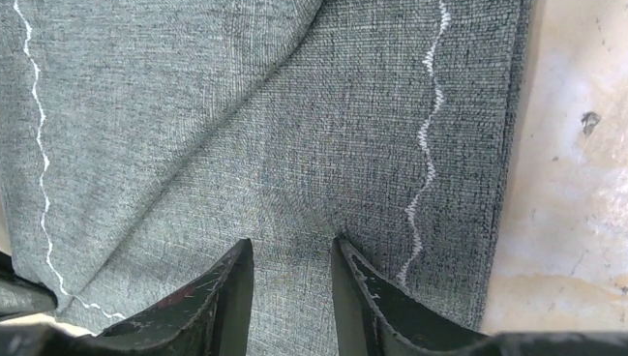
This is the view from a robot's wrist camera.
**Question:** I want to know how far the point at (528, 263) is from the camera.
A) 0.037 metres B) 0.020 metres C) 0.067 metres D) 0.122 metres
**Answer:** D

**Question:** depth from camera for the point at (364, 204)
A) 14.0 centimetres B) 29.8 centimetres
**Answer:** A

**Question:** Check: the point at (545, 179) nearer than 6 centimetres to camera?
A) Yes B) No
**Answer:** B

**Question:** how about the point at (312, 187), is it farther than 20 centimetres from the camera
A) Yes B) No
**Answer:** B

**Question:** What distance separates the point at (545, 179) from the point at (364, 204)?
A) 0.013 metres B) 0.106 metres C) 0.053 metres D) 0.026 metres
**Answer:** C

